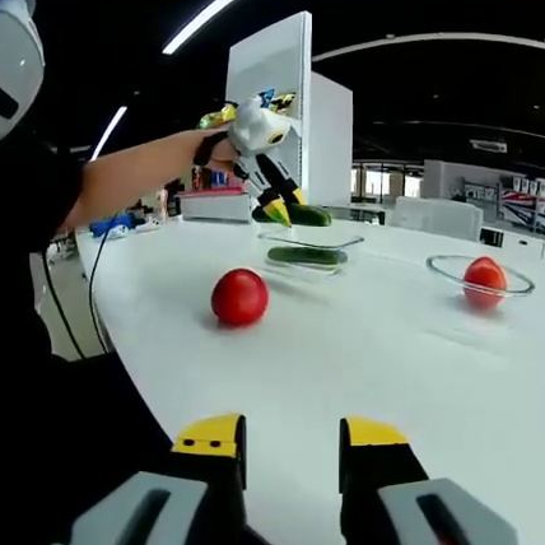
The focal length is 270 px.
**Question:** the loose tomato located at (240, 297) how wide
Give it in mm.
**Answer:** roughly 73mm

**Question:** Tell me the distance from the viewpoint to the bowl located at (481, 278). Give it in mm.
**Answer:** Looks like 327mm.

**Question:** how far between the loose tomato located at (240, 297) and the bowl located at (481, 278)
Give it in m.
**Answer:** They're about 0.34m apart.

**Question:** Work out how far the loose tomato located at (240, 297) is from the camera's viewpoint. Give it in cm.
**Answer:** Its depth is about 30cm.

